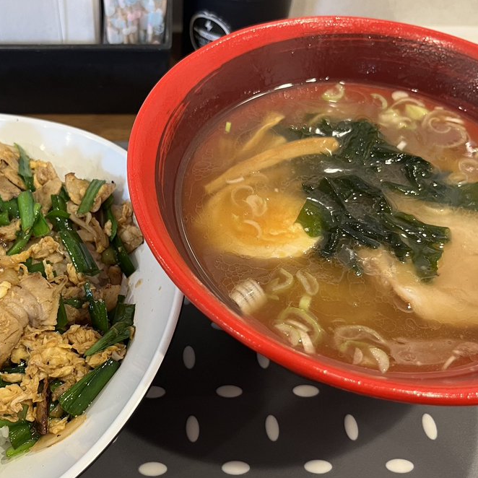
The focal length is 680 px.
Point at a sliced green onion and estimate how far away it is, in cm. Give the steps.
Pixel: (87, 388)
Edge pixels: (66, 410), (118, 361)
Apparent size = √((118 - 66)² + (410 - 361)²) = 71 px
True size ≈ 3.1 cm
Distance from the camera = focal length · true size / apparent size = 680 · 3.1 / 71 = 29.7 cm
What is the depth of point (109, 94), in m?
0.421
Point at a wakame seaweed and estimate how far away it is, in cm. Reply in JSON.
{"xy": [366, 198], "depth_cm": 29.9}
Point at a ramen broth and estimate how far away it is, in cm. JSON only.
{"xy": [358, 276], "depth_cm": 27.7}
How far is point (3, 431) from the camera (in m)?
0.297
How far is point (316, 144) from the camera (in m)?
0.319
